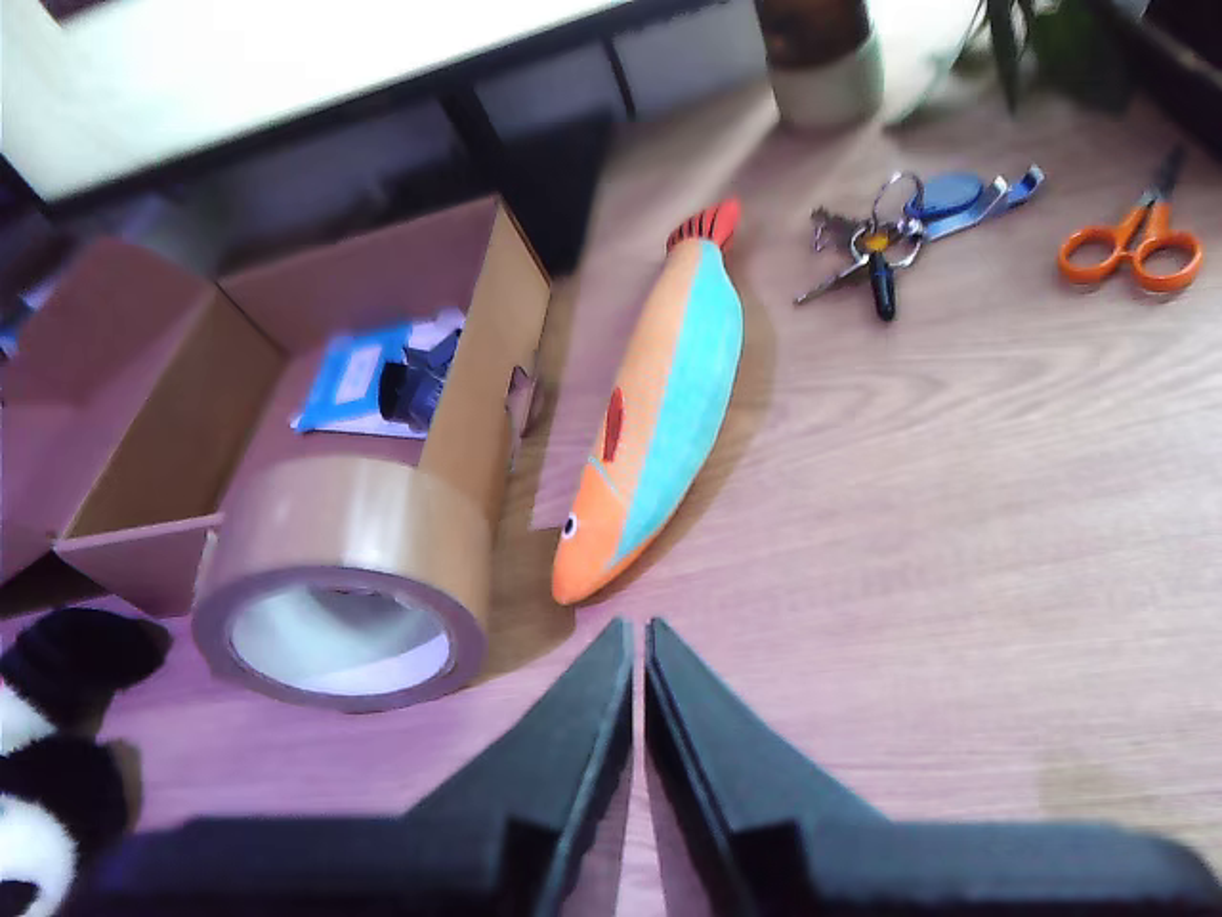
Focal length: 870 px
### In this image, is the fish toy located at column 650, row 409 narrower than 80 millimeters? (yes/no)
yes

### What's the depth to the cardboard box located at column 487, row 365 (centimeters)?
Around 42.8 centimeters.

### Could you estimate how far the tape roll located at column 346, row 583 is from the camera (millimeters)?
Depth: 303 millimeters.

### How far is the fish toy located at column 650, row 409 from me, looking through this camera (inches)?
Roughly 13.9 inches.

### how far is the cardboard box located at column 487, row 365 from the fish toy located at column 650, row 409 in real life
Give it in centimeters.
Approximately 11.1 centimeters.

